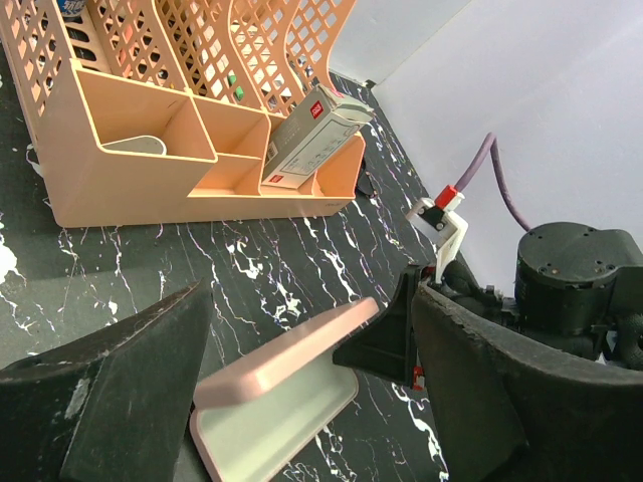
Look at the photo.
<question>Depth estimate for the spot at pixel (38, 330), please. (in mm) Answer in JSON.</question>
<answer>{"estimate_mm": 235}</answer>
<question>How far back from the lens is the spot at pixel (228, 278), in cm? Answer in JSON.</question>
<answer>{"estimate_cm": 35.3}</answer>
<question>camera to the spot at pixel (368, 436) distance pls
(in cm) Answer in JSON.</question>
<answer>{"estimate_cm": 37.3}</answer>
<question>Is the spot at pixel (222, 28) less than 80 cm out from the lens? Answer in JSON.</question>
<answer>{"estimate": true}</answer>
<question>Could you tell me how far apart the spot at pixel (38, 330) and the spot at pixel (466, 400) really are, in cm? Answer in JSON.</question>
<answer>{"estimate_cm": 24.7}</answer>
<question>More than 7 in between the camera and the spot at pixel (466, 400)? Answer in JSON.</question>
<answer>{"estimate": false}</answer>
